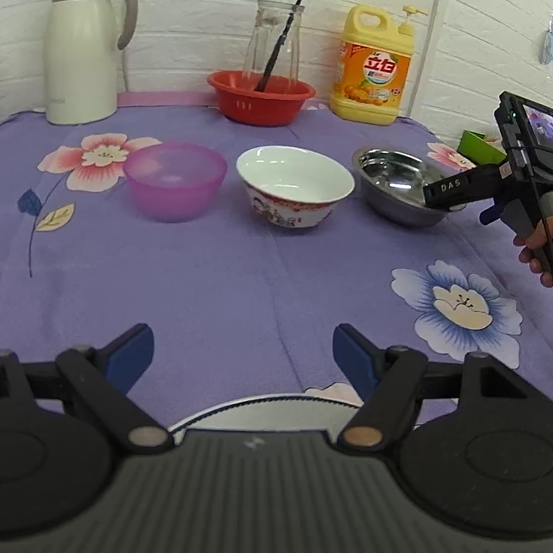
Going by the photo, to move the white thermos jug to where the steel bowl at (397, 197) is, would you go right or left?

Right

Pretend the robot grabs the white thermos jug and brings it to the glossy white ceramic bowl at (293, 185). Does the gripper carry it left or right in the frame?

Right

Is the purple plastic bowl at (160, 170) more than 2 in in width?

Yes

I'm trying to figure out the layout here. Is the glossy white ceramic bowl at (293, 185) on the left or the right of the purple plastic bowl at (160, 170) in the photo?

Right

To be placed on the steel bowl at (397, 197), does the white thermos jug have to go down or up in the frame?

Down

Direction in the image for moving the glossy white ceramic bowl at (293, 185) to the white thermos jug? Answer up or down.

Up

